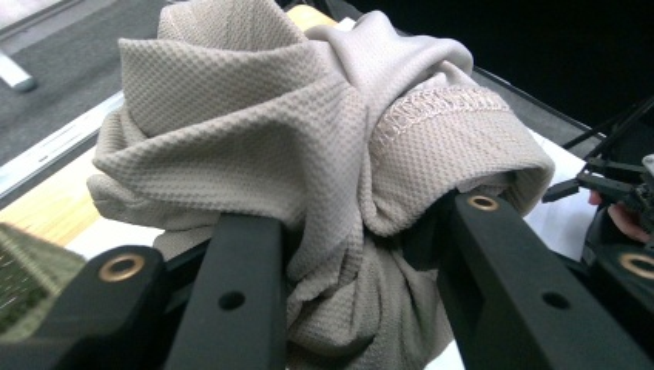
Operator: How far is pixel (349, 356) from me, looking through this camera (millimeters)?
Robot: 90mm
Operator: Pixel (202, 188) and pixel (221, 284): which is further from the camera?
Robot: pixel (202, 188)
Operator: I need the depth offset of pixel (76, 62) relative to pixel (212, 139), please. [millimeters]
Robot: 1396mm
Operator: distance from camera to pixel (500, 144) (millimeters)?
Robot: 89mm
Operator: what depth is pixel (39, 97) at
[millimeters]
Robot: 1357mm
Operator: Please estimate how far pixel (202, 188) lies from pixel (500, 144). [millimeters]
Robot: 78mm
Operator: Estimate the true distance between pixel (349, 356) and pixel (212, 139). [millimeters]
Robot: 67mm
